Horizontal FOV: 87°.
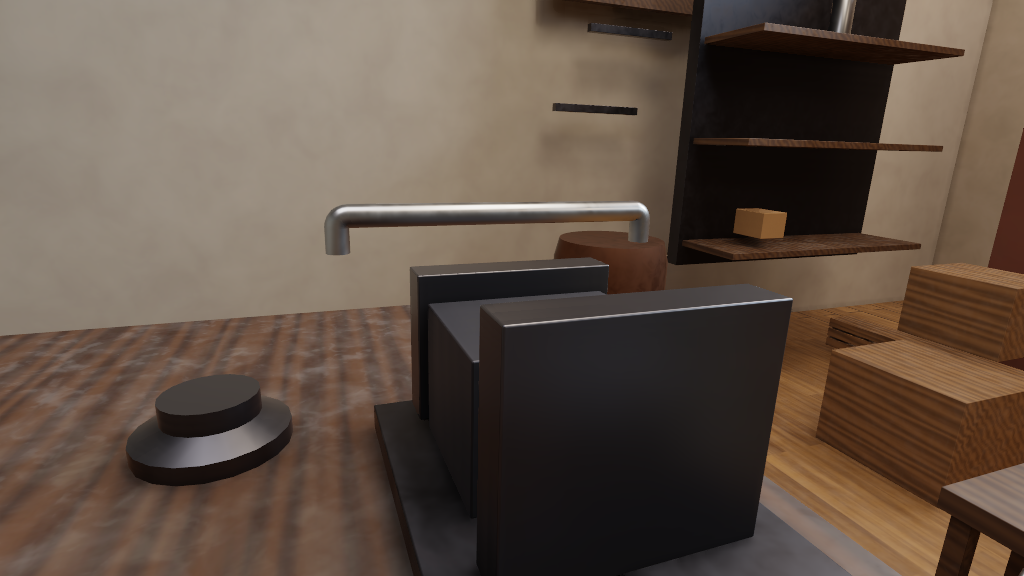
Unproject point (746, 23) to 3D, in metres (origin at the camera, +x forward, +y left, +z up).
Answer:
(2.580, -1.111, 1.253)

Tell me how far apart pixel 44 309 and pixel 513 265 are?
281.7cm

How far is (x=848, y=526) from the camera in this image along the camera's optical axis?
5.849ft

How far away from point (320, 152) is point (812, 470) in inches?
101.73

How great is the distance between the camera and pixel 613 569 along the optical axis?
0.390 metres

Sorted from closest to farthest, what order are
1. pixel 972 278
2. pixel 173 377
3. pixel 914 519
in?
pixel 173 377 < pixel 914 519 < pixel 972 278

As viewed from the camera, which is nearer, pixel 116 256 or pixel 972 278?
pixel 972 278

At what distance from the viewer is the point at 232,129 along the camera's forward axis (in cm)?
254.3

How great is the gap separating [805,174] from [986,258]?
8.105 ft

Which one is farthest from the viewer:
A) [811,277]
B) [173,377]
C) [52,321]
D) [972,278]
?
[811,277]

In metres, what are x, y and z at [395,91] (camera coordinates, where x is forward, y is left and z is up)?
(2.753, 0.589, 0.993)

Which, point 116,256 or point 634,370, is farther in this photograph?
point 116,256

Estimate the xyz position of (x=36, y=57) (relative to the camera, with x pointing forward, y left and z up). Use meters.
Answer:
(2.234, 1.950, 0.945)

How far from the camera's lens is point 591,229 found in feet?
10.989

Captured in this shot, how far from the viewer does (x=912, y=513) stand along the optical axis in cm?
185.7

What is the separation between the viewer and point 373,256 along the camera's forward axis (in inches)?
115.01

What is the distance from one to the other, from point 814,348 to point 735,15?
6.671 feet

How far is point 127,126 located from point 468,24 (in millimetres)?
1652

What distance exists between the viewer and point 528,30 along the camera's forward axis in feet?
9.551

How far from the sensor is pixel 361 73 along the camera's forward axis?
2.677m

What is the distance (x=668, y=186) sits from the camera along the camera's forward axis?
3468 millimetres

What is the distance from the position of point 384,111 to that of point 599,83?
1.239 m

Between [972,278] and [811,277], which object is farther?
[811,277]
